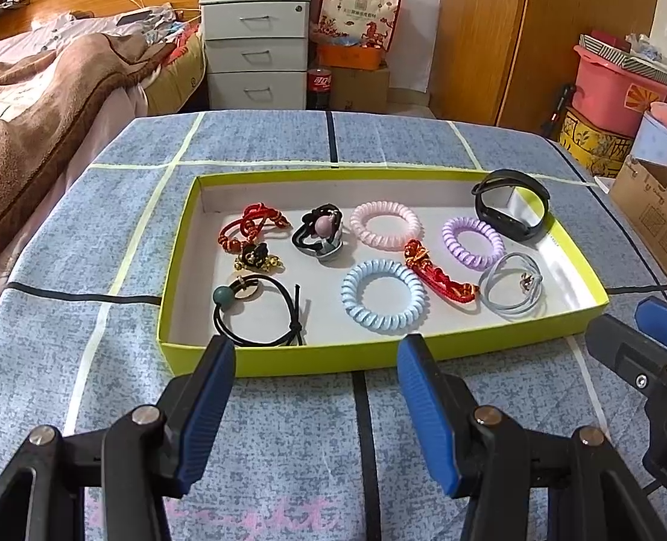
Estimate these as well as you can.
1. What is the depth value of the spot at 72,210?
It's about 10.4 in away.
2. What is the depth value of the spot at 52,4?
It's about 43.2 in away.
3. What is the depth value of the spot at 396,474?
It's about 6.2 in away.
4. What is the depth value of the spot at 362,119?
It's about 16.3 in away.
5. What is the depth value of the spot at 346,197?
It's about 11.4 in away.
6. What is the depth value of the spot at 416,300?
It's about 8.9 in away.
